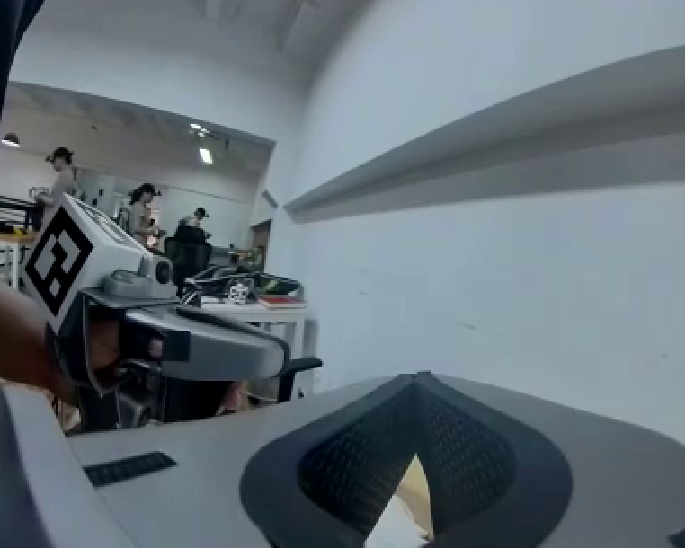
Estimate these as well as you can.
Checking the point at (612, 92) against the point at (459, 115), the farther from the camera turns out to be the point at (459, 115).
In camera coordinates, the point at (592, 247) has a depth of 37.0 cm.
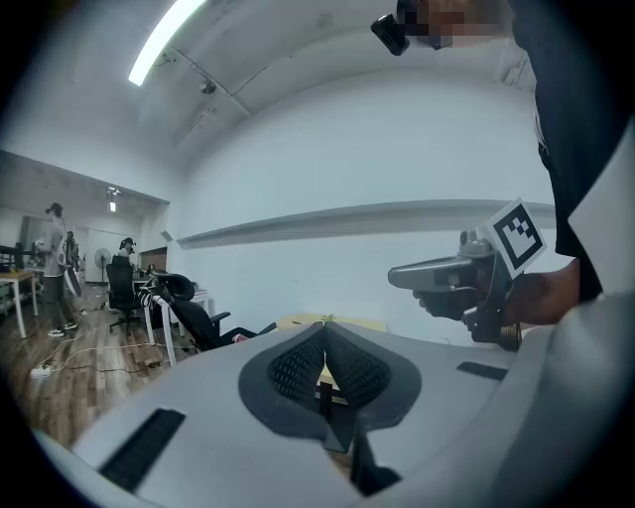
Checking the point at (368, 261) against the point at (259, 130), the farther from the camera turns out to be the point at (259, 130).
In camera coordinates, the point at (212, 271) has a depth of 154.7 cm.
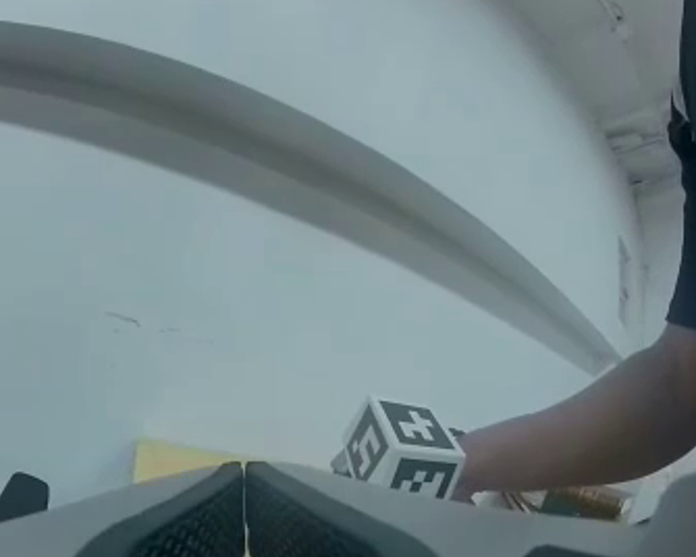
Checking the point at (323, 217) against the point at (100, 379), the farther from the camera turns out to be the point at (323, 217).
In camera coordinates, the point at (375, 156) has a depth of 73.8 cm.
